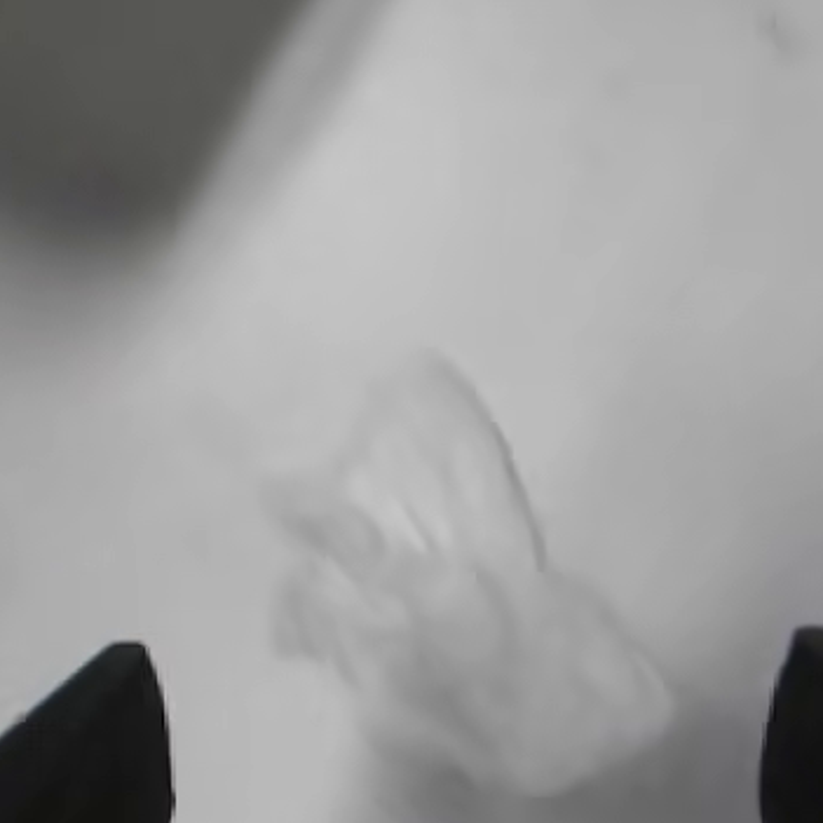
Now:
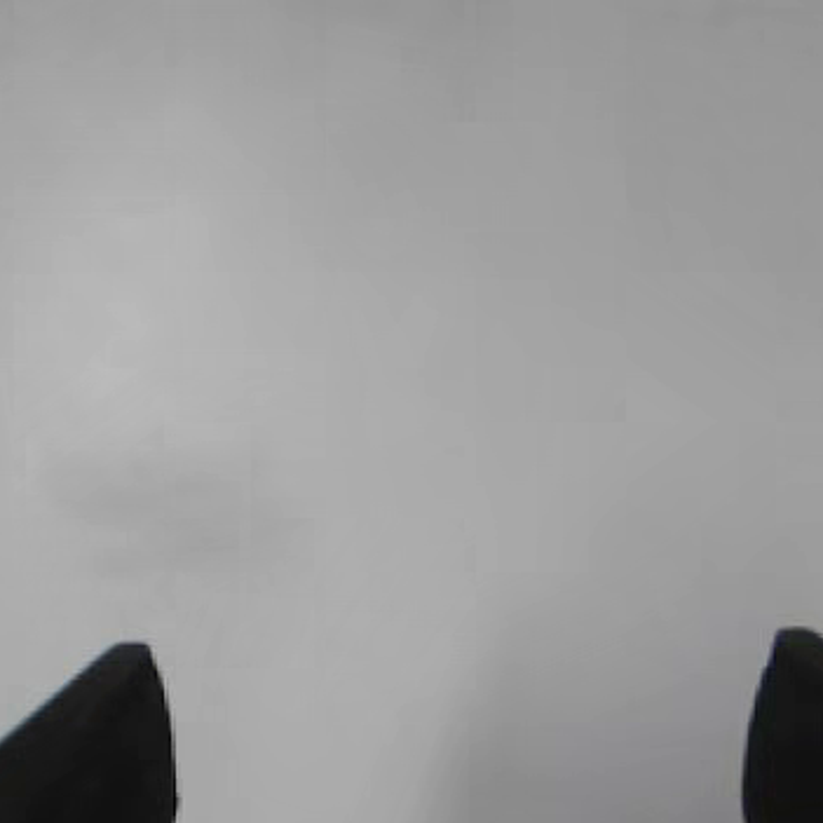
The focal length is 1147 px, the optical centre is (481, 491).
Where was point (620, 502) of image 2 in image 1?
out of view
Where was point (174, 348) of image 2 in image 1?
[495, 495]
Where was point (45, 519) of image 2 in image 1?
[282, 697]
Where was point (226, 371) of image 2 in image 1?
[561, 541]
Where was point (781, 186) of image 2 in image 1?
out of view
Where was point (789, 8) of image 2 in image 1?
out of view
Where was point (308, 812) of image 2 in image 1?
out of view
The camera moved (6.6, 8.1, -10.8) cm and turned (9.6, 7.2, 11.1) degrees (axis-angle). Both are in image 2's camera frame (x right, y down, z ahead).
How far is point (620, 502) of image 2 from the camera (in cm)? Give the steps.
In image 1: out of view, so can't triangulate
Depth ≈ 33.3 cm
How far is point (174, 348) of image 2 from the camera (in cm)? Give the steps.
In image 1: (495, 495)
Lens distortion: small
Without the rotation = (495, 495) rotated by (-9.6, -7.2, -11.1) degrees = (369, 700)
Disparity in y = 700 − 348 = 352 px
Pixels from centre = 700 − 491 = 209 px
Depth = (focal length × move down − pixels from centre × move ahead) ÷ disparity = (1147 × 8.1 − 209 × (-10.8)) ÷ 352 = (9290.7 − (-2257.2)) ÷ 352 = 11547.9 ÷ 352 = 32.8 cm
